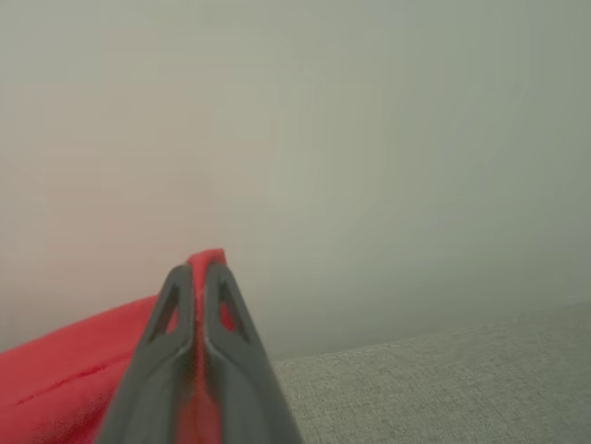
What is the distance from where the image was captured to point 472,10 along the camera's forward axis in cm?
25.1

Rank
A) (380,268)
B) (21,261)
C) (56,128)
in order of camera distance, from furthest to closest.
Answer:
(380,268) > (21,261) > (56,128)

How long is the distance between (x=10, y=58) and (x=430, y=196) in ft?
0.855

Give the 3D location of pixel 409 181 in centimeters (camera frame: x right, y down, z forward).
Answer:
(7.0, -2.5, 29.4)

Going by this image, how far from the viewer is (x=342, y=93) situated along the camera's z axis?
254mm

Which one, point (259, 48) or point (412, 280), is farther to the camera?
point (412, 280)

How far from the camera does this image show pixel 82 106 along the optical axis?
21.9cm

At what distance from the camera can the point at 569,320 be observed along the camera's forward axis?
0.189 metres

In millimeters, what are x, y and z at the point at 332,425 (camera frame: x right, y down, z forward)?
(12, 68, 143)

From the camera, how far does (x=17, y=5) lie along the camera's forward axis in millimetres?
191

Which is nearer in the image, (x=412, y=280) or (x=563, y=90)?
(x=563, y=90)

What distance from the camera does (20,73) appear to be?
20.4 cm

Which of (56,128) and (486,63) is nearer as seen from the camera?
(56,128)

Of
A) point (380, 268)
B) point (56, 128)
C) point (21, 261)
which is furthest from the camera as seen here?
point (380, 268)

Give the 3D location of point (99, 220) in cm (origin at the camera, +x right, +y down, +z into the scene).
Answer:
(-12.0, -0.2, 25.0)

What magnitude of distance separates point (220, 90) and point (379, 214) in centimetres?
13.7

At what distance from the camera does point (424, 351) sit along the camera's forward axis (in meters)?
0.175

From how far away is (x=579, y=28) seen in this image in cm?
27.1

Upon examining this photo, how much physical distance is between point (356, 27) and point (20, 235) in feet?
0.738

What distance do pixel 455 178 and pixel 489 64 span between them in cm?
6.8

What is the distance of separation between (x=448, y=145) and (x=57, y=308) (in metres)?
0.275

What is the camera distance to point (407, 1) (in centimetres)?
24.1

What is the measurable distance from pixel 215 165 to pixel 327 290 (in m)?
0.157
